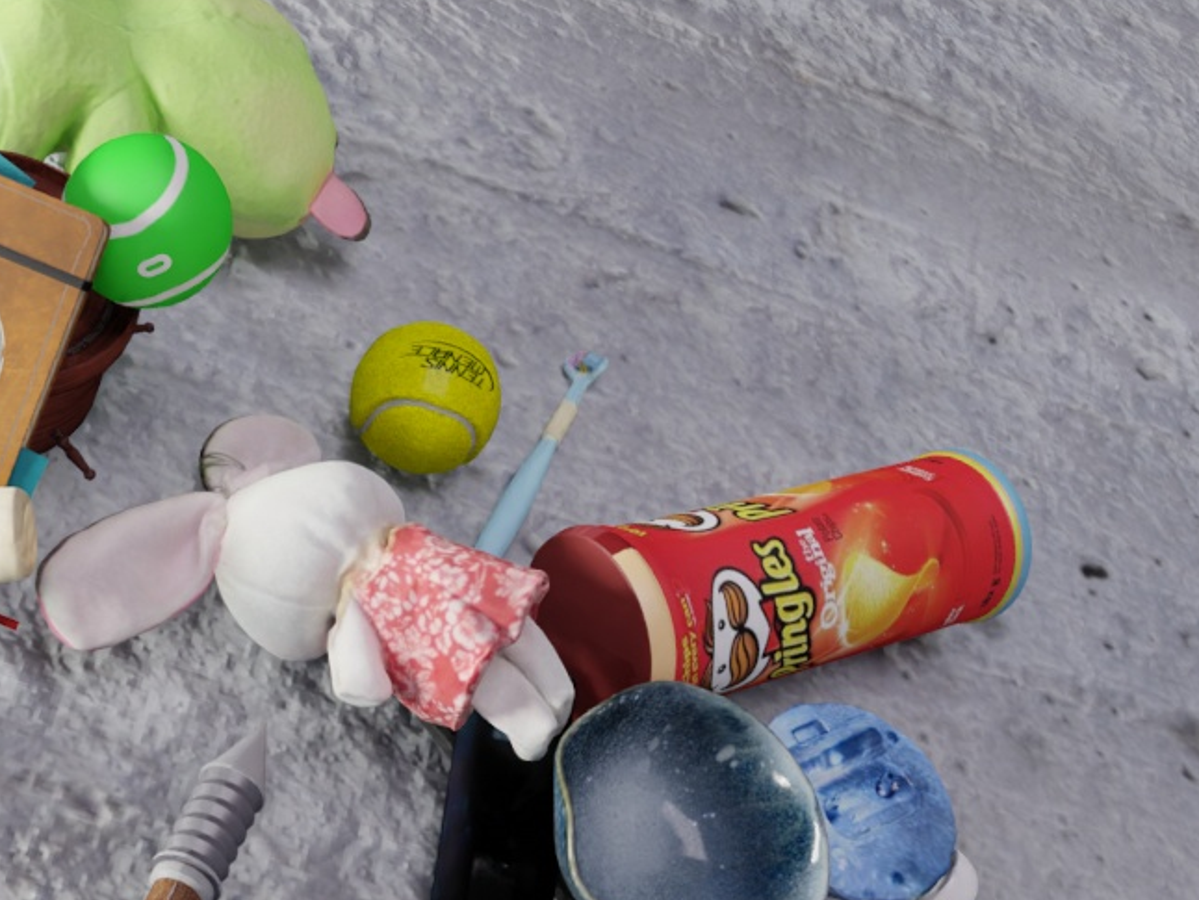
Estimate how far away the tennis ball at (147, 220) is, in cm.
64.4
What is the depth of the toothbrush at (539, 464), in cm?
76.9
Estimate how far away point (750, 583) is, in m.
0.68
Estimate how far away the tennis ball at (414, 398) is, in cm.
73.6
